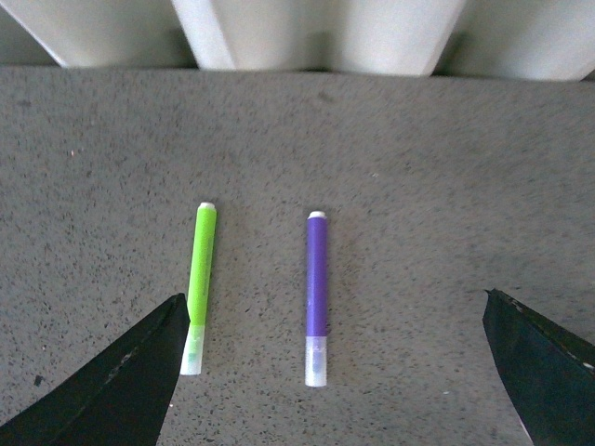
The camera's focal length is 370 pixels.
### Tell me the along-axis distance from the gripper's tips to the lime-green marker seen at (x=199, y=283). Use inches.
Roughly 5.9 inches

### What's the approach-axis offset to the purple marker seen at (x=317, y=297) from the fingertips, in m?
Roughly 0.143 meters

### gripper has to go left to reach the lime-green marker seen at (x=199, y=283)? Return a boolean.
True

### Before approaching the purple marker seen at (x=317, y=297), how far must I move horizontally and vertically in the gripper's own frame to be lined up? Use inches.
Right by 0.3 inches / down by 4.7 inches

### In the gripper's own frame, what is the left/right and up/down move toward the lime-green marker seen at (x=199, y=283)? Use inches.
Left by 3.3 inches / down by 4.4 inches

